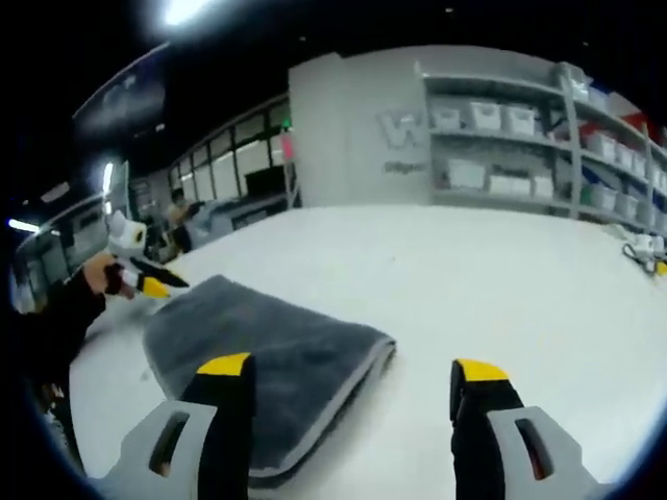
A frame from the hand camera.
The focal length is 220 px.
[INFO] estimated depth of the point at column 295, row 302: 30 cm
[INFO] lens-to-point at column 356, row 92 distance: 215 cm
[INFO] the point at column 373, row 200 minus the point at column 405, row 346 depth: 246 cm
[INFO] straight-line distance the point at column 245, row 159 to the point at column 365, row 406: 465 cm
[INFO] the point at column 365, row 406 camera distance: 15 cm
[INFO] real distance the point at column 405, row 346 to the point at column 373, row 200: 261 cm
